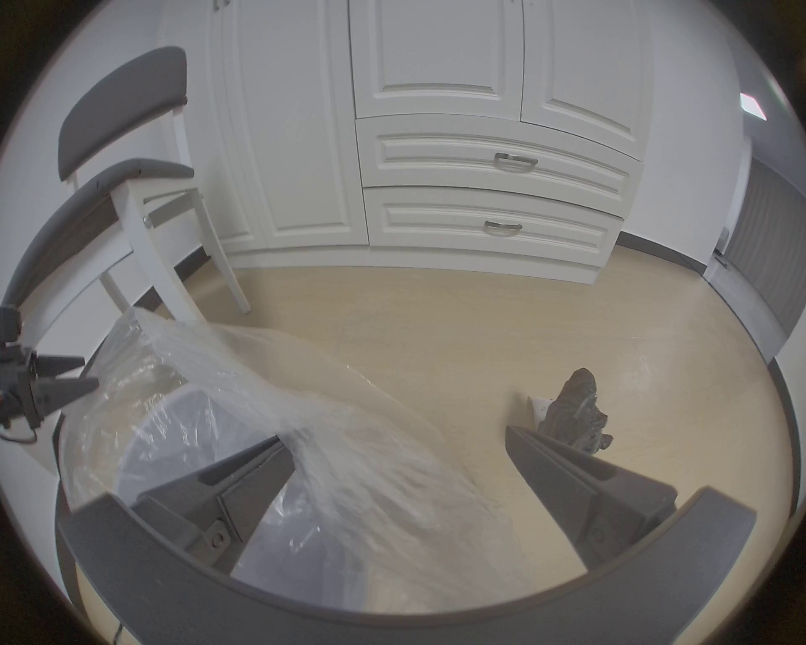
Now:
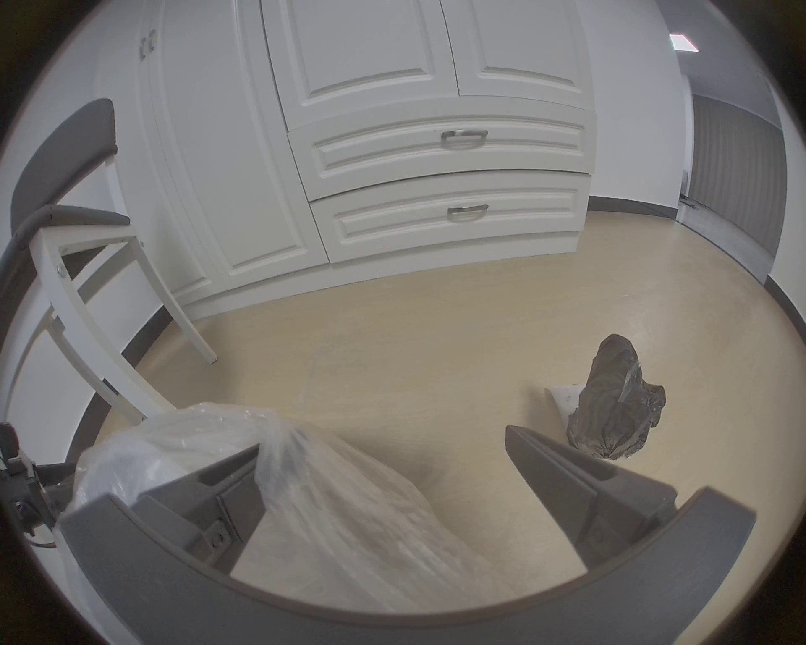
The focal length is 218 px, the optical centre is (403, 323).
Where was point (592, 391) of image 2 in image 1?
[557, 405]
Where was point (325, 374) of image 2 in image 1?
[351, 343]
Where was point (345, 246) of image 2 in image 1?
[386, 234]
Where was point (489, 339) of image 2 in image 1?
[493, 345]
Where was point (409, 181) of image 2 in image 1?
[457, 190]
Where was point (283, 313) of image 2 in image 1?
[317, 280]
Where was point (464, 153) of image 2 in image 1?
[512, 176]
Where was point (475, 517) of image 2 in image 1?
[450, 480]
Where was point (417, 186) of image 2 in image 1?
[463, 195]
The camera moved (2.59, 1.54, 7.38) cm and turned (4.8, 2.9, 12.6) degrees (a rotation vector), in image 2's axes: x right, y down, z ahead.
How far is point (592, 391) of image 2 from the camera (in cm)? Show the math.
Match in image 1: (557, 405)
Lens distortion: too large to triangulate
Estimated depth: about 16.1 cm
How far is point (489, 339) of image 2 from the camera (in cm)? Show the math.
Match in image 1: (493, 345)
Lens distortion: small
With the camera's turn undone = (493, 345) rotated by (-4.8, -2.9, -12.6) degrees = (486, 344)
Parallax in y = 344 - 339 = 5 px, too small to triangulate
Estimated depth: about 39.9 cm
